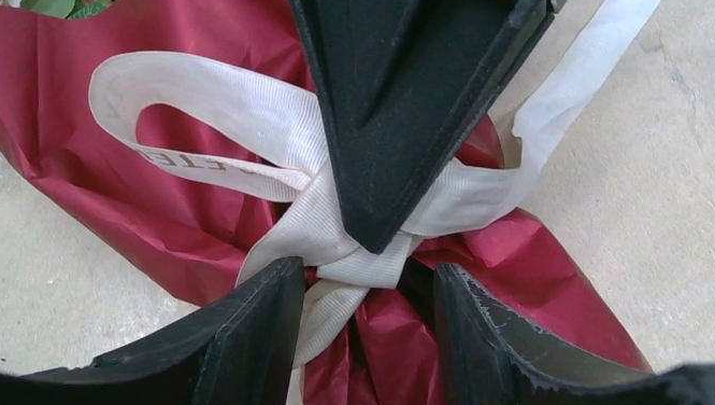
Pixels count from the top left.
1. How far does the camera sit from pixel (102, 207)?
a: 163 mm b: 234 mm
a
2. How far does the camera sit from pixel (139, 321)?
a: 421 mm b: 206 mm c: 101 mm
b
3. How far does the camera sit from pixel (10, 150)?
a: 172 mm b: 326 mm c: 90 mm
a
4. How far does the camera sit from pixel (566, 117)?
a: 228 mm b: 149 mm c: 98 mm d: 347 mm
a
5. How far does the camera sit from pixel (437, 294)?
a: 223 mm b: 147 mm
b
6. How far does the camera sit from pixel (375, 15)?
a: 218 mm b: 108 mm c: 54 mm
b
